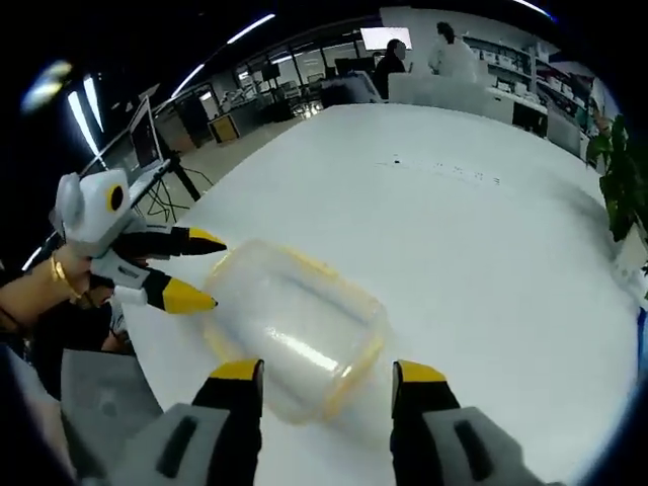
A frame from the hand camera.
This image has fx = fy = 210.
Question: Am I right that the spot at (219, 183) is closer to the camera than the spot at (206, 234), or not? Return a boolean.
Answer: False

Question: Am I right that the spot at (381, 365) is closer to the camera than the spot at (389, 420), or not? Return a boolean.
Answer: False

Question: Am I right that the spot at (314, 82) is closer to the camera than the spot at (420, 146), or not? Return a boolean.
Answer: False

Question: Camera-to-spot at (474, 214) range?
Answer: Roughly 258 millimetres

